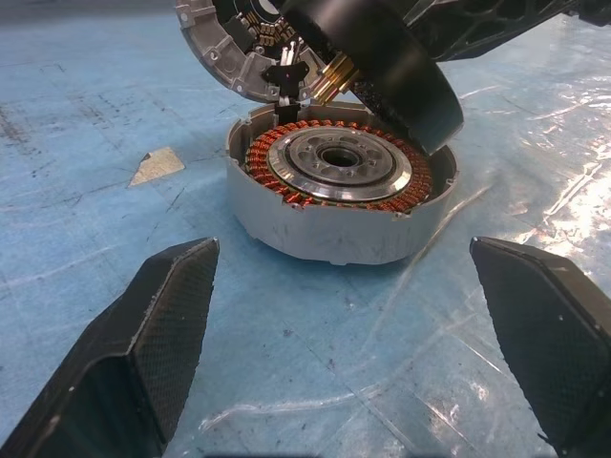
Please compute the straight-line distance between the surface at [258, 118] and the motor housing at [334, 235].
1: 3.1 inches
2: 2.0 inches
1
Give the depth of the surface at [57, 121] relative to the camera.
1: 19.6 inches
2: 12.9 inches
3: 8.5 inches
3
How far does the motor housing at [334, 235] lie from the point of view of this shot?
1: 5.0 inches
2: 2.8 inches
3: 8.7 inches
1
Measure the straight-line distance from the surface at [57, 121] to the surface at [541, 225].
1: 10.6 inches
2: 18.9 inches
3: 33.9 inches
1
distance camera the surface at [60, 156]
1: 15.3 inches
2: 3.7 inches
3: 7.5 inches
3
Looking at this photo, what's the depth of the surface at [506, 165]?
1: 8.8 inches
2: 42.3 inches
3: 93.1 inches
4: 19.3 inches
1
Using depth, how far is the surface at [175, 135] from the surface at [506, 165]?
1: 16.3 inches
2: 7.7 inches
2
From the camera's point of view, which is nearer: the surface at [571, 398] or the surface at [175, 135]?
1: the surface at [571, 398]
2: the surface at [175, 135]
1
